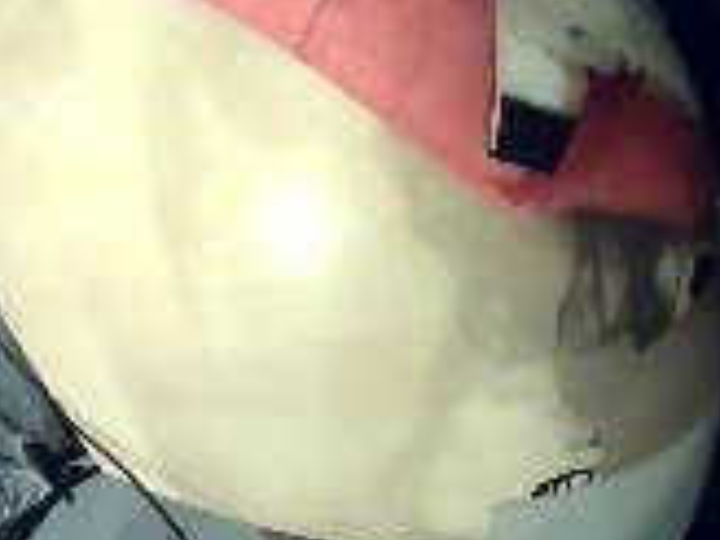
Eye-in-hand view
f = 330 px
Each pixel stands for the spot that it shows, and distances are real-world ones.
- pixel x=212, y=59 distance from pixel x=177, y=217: 6.3 cm.
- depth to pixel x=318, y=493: 18.2 cm.
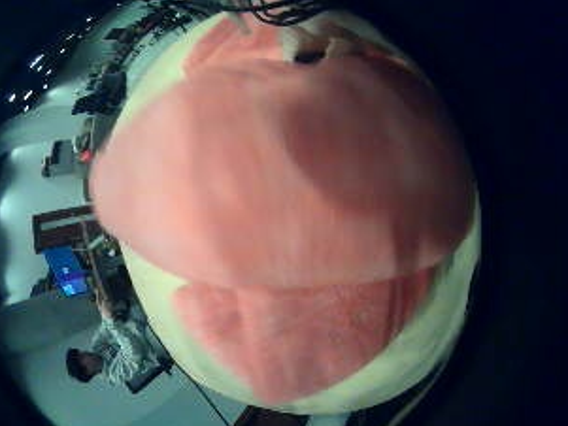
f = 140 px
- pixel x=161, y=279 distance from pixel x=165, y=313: 8.6 cm.
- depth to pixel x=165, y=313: 14.7 cm.
